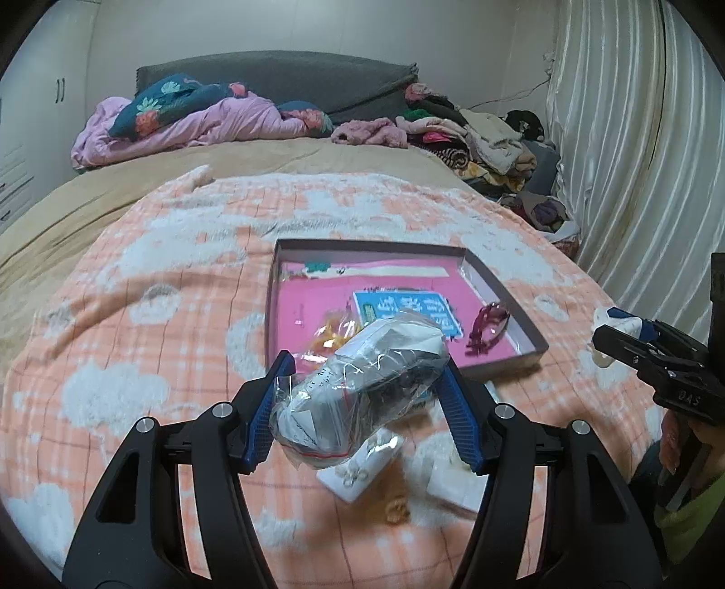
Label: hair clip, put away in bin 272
Input: Work out whether the orange checked blanket at (136, 317) or the point at (509, 265) is the more distant one.
Output: point at (509, 265)
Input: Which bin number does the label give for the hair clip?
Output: Bin 272
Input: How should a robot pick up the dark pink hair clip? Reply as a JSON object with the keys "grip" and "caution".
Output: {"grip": "close gently on both sides of the clip", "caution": "avoid squeezing hard, as it could bend or crack"}
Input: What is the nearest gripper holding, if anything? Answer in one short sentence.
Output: It is holding a clear plastic package with something pale inside.
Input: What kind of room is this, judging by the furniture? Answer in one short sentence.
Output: It looks like a bedroom, with a large bed in view.
